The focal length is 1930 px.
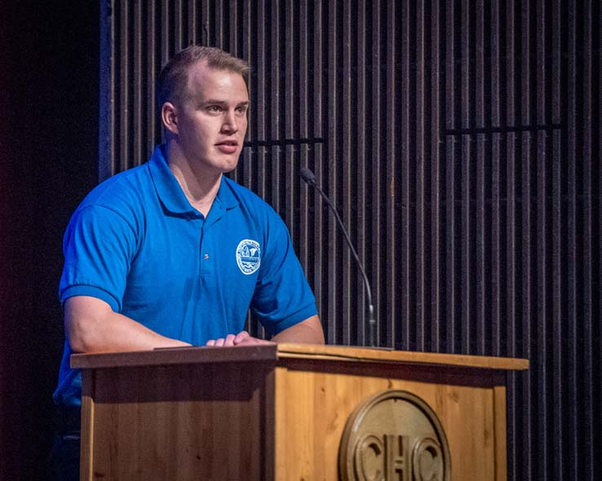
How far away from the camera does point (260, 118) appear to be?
852 cm

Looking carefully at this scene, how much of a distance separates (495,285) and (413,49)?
1102mm

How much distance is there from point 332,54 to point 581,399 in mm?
1860

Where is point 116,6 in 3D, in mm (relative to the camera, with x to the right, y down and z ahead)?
(-844, -1068, 8805)

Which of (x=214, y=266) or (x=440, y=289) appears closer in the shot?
(x=214, y=266)

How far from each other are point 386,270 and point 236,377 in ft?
12.5

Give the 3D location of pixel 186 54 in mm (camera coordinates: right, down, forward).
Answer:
(-420, -683, 7055)

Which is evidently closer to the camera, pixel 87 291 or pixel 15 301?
pixel 87 291

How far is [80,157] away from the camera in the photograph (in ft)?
30.3

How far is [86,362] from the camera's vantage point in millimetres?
4910

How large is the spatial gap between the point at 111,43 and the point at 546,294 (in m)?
2.38

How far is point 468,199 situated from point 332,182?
648 mm

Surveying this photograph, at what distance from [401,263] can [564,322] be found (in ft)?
2.51

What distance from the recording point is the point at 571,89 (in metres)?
7.76

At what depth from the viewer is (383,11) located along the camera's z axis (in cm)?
830

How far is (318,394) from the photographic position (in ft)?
14.4

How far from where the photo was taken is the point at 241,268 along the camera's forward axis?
269 inches

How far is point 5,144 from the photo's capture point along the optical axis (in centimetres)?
812

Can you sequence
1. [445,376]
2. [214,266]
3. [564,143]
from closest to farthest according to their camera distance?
[445,376] → [214,266] → [564,143]

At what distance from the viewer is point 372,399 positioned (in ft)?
15.4

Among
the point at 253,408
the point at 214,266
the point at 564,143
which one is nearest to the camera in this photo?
the point at 253,408

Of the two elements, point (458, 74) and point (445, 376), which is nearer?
point (445, 376)

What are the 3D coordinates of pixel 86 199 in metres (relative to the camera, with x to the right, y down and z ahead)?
(-0.72, -0.14, 6.46)
